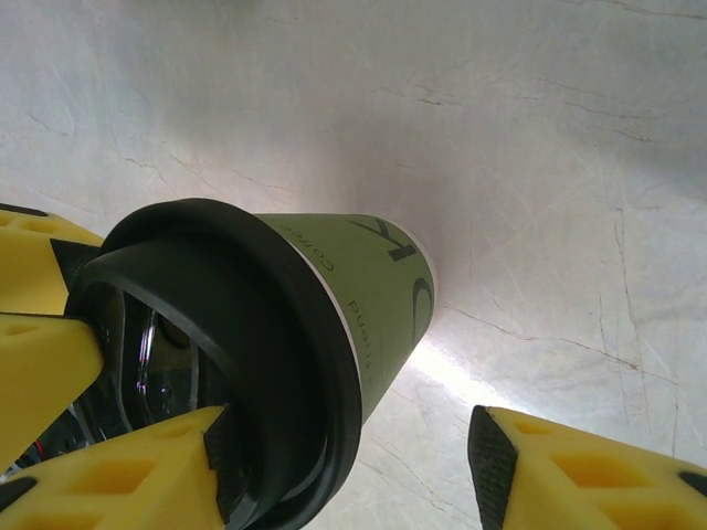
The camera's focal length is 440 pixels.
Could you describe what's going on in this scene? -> A green paper cup with a black lid is seen close up against a pale, marble-like surface with thin brownish veins. Yellow gripper fingers with dark textured pads reach in from the left and the lower edge. A bright patch of light shines on the surface beside the cup.
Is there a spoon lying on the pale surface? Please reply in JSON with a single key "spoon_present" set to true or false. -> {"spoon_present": false}
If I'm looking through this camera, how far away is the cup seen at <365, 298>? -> 117 mm
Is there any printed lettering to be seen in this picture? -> Yes, there is some.
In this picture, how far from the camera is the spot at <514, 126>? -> 159 mm
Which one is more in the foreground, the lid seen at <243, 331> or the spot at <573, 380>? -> the lid seen at <243, 331>
